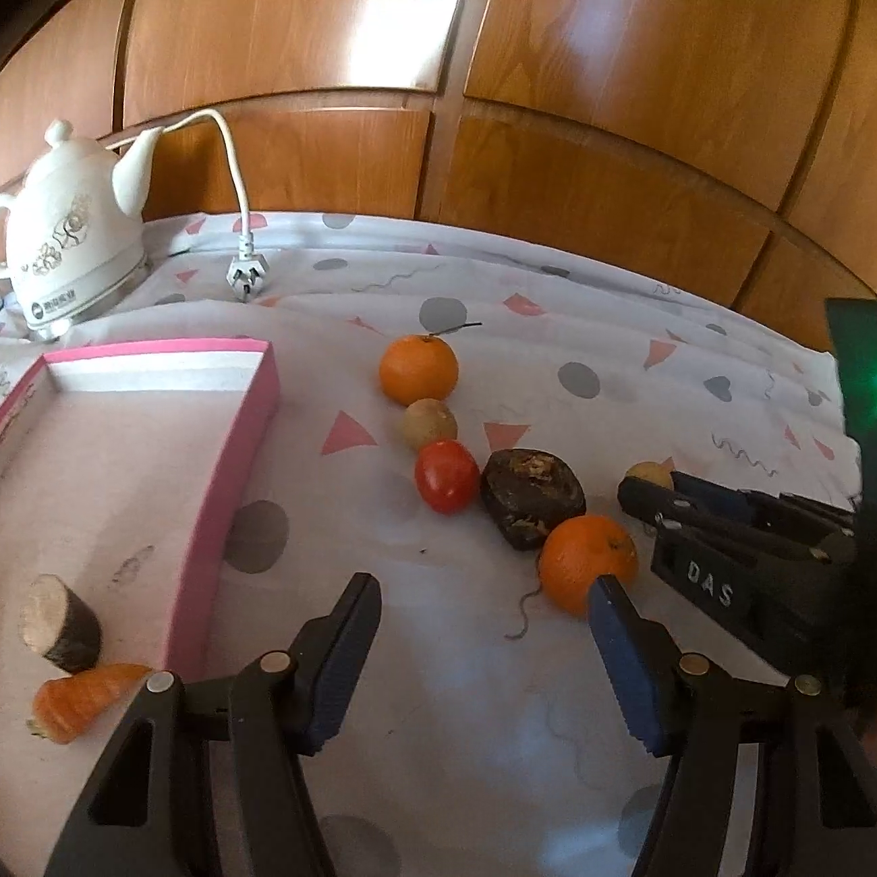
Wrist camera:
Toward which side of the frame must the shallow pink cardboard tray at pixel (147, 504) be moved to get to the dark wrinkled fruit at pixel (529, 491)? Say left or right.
right
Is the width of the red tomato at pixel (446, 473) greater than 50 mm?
nope
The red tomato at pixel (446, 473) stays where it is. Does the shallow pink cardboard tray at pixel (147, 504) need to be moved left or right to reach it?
right
